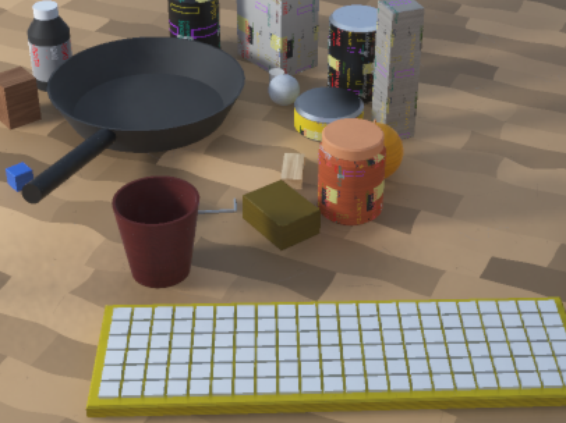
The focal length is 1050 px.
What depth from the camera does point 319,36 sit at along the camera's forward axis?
1487 mm

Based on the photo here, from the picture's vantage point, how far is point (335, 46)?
1291 millimetres

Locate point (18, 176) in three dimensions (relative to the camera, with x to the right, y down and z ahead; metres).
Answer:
(-0.289, -0.039, 1.161)

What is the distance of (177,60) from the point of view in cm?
138.2

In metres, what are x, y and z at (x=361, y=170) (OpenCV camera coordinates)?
(0.081, -0.042, 1.073)

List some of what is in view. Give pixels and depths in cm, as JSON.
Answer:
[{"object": "jar", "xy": [352, 171], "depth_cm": 107.3}, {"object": "box", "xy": [398, 64], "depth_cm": 119.5}, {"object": "can", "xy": [324, 110], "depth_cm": 124.9}, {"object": "block", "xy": [280, 214], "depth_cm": 108.3}]

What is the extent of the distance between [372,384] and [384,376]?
14 millimetres

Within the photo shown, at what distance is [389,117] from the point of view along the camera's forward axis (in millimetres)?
1234

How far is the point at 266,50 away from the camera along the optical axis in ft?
4.527

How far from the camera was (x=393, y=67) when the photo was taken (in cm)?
119.5

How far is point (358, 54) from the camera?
128.2cm

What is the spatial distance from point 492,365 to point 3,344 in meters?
0.442

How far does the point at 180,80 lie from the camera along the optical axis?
4.502 ft
